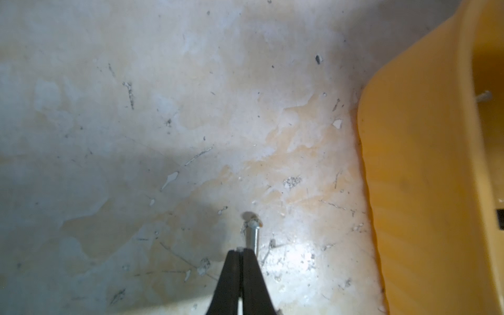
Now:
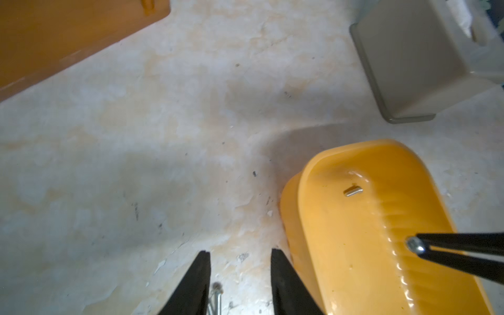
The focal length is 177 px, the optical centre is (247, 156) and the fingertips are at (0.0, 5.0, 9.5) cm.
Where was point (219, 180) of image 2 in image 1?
[260, 62]
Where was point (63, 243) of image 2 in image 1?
[21, 130]
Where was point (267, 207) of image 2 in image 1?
[333, 115]
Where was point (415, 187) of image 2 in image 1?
out of view
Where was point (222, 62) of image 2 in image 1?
out of view
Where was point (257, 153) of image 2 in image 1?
[324, 26]
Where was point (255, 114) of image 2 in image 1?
out of view
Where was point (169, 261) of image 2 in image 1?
[183, 174]
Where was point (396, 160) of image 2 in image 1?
out of view
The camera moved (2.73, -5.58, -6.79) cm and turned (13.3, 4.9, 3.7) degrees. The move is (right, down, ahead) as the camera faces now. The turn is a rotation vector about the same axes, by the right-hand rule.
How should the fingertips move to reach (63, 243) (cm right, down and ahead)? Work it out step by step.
Match in image 1: (21, 130)
Lens distortion: small
Without the rotation = (21, 130) rotated by (-13.3, -4.9, -3.7) degrees = (-24, 188)
Parallax in x = -24 - 63 = -87 px
Pixels from centre = -24 - 247 = -271 px
Depth = (focal length * move right - pixels from centre * move ahead) / parallax = (177 * 2.73 - (-271) * (-6.79)) / (-87) = (483.21 - 1840.09) / (-87) = -1356.88 / (-87) = 15.6 cm
Right of the camera: about -16.4 cm
Down from the camera: about 7.2 cm
Offset = (right, down, depth) - fingertips = (-16.4, 7.2, 15.6) - (0.0, 5.0, 9.5) = (-16.4, 2.2, 6.1) cm
Between the fingers? no
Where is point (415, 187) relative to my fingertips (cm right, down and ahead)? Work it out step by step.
Match in image 1: out of view, so can't triangulate
Estimated depth: about 19.3 cm
Right of the camera: about 18.5 cm
Down from the camera: about 3.2 cm
Offset = (right, down, depth) - fingertips = (18.5, 3.2, 19.3) - (0.0, 5.0, 9.5) = (18.5, -1.8, 9.8) cm
Between the fingers? no
